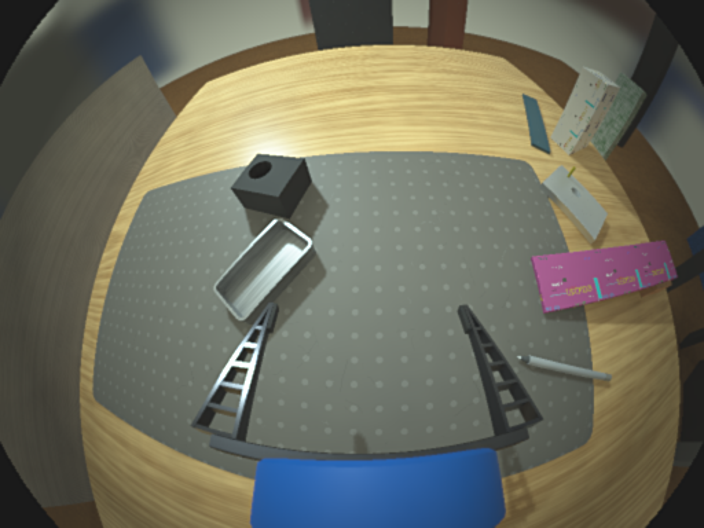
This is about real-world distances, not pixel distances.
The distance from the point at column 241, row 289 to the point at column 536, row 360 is 0.255 metres.
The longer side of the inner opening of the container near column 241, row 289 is 0.083 metres.
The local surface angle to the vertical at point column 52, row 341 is 0 degrees.
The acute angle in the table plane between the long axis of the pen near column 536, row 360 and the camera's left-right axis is 21 degrees.
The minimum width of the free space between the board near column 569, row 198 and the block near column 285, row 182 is 0.265 metres.
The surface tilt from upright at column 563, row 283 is 81 degrees.
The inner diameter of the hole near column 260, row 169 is 0.026 metres.
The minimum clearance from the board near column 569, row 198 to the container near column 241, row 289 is 0.266 metres.
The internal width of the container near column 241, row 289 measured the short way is 0.042 metres.
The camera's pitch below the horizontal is 65 degrees.
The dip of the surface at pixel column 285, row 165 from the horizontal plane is 0 degrees.
